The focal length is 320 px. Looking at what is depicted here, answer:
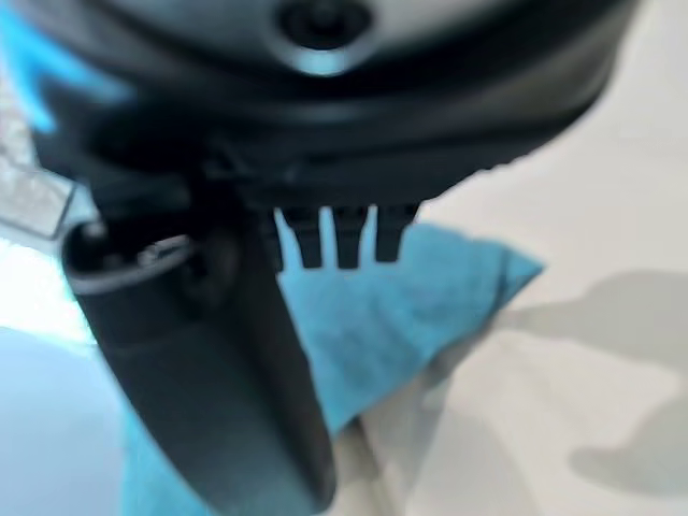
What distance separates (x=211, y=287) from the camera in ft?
0.211

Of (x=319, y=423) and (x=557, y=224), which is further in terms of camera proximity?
(x=557, y=224)

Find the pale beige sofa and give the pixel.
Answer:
(569, 409)

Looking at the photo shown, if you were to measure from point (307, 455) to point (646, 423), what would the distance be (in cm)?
24.7

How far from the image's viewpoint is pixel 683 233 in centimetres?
23.1

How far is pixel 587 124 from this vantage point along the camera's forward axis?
316mm

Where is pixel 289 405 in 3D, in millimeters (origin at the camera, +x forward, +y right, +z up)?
(86, -14, -36)

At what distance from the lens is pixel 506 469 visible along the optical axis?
0.265 metres

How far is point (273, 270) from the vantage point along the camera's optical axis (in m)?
0.081

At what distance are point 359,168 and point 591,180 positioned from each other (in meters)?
0.328

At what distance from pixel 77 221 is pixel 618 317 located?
0.321 metres

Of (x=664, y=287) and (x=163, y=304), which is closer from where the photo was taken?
(x=163, y=304)

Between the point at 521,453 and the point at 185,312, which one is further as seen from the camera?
the point at 521,453

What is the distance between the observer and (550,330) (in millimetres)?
277

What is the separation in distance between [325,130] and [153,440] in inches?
3.22

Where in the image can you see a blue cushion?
(407, 300)

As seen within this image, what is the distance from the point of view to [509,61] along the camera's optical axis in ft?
0.157

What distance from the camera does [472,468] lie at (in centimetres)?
28.6

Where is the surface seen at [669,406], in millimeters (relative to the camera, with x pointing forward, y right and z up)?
(206, 212, -89)
